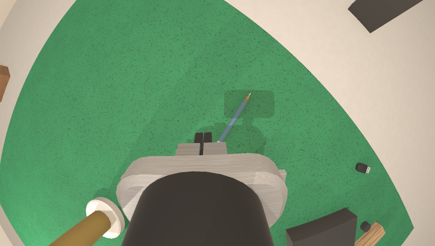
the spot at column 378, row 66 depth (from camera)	116 cm.
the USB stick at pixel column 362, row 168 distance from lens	27 cm.
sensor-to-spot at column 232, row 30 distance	29 cm.
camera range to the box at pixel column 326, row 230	24 cm.
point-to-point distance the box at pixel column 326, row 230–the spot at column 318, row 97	23 cm.
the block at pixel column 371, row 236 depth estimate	26 cm.
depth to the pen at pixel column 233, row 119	29 cm.
